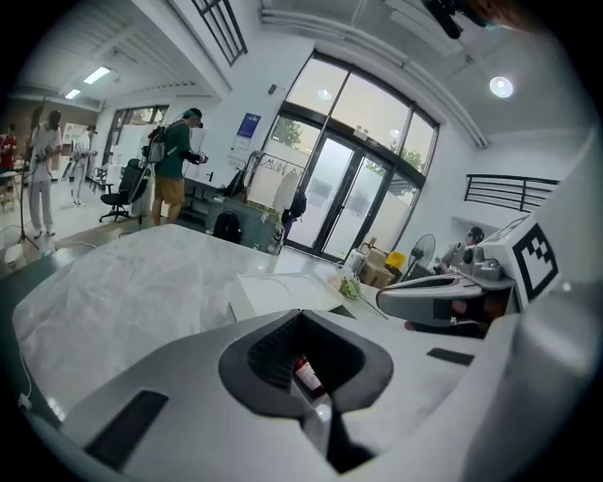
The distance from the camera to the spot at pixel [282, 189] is 2.38 m.
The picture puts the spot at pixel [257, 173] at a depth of 2.44 m.
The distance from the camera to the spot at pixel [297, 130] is 2.30 m.
